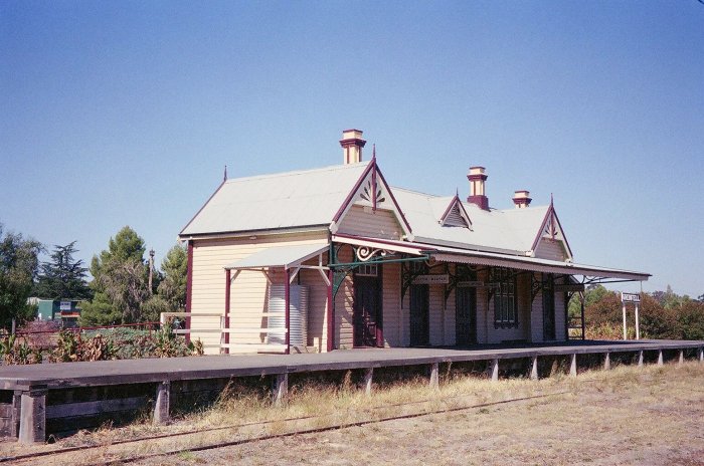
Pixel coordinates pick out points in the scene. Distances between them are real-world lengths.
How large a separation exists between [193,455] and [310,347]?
1107 centimetres

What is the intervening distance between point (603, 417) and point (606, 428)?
4.43 feet

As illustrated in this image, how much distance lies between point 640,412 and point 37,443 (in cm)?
1023

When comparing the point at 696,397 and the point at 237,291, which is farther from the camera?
the point at 237,291

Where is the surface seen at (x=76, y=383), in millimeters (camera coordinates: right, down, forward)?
(-3580, 1957, 10461)

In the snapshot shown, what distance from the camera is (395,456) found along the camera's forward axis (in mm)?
9898

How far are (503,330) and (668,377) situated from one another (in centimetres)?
674

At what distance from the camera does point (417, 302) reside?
78.1 ft

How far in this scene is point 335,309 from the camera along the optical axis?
809 inches

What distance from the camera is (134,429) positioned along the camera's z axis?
1103 cm

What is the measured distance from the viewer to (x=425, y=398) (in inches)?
615

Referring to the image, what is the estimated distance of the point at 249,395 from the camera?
1333cm

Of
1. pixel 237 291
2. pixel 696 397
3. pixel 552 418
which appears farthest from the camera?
pixel 237 291

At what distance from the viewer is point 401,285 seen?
898 inches

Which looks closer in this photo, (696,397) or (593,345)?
(696,397)

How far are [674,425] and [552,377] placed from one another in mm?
8209

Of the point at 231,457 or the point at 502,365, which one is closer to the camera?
the point at 231,457

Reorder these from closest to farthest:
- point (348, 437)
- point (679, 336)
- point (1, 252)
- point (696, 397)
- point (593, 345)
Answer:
point (348, 437) → point (696, 397) → point (593, 345) → point (679, 336) → point (1, 252)

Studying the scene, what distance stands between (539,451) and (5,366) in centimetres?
966

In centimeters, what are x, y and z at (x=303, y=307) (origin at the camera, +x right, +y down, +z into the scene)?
(-123, 189, 2025)

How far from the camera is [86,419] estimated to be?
35.8ft

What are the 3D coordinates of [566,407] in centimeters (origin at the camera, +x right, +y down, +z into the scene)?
(403, 327, 1508)

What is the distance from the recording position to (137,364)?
14.5m
